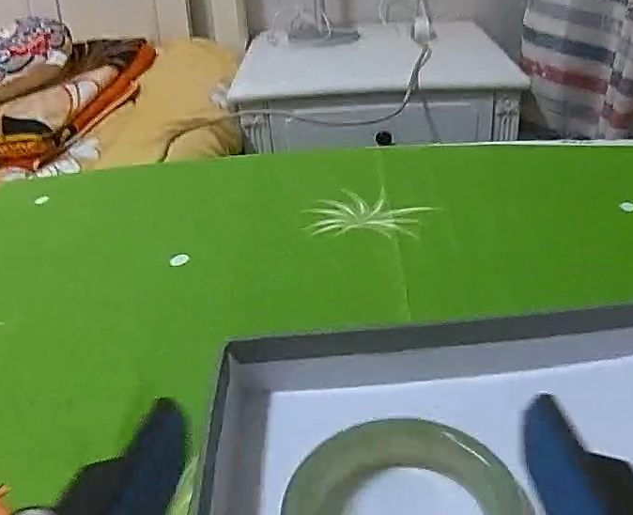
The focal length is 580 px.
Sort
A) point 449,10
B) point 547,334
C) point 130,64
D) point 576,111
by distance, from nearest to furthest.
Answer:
point 547,334
point 576,111
point 130,64
point 449,10

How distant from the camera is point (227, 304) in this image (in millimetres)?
286

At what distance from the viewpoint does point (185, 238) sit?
0.334 meters

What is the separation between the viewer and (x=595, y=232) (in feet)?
1.011

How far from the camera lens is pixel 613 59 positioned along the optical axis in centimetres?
88.3

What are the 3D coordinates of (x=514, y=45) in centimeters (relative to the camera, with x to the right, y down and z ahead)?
(46.7, -51.0, 126.8)

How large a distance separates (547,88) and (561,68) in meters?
0.050

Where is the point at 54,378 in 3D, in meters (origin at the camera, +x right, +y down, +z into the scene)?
(-0.125, 0.057, 0.252)

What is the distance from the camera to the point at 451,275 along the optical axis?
0.290 m

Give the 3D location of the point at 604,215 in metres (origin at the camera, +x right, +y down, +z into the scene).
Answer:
(0.173, -0.026, 0.320)

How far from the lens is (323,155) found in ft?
1.318

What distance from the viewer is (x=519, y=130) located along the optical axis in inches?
41.47

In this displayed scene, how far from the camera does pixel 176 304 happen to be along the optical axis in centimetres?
28.9

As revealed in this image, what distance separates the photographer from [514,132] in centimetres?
98.6

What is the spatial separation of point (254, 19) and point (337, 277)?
43.70 inches

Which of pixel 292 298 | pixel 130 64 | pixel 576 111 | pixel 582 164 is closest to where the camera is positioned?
pixel 292 298

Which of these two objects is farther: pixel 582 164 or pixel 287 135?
pixel 287 135

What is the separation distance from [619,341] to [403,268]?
11.7cm

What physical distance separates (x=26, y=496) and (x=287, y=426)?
4.44 inches

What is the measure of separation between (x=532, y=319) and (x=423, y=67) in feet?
2.789

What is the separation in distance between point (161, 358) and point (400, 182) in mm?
190

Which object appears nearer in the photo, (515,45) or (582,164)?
(582,164)

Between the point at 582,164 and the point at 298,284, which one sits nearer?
the point at 298,284
